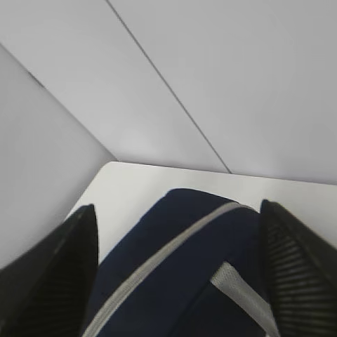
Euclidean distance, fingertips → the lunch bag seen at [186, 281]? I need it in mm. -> 181
